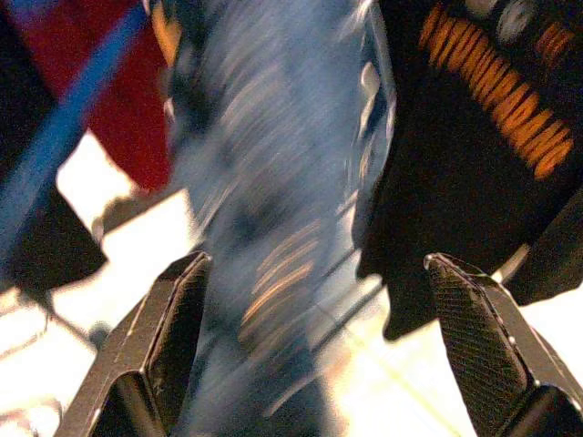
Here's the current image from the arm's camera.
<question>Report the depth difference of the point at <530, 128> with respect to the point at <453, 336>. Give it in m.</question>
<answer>0.275m</answer>
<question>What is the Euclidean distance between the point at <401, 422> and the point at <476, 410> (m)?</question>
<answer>0.787m</answer>
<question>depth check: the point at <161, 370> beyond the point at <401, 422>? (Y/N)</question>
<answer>N</answer>
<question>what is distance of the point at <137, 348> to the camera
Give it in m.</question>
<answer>0.070m</answer>
